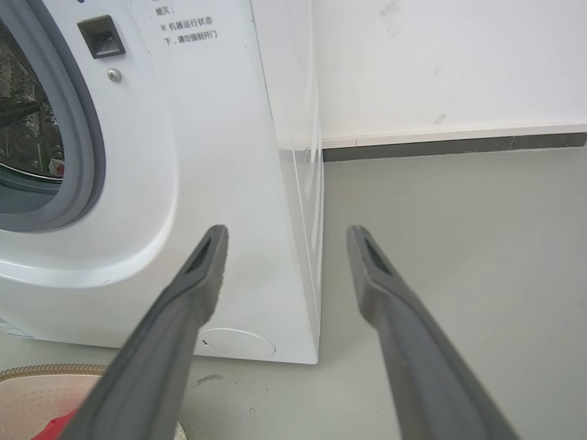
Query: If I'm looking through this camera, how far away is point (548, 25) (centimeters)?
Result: Roughly 61.1cm from the viewpoint.
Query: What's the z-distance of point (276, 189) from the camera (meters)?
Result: Close to 0.223m.
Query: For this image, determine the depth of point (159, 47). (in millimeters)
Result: I'd say 159mm.
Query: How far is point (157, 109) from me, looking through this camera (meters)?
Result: Approximately 0.201m.
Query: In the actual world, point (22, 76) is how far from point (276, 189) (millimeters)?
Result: I'd say 666mm.
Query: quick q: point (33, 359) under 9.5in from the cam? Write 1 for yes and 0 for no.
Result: 0
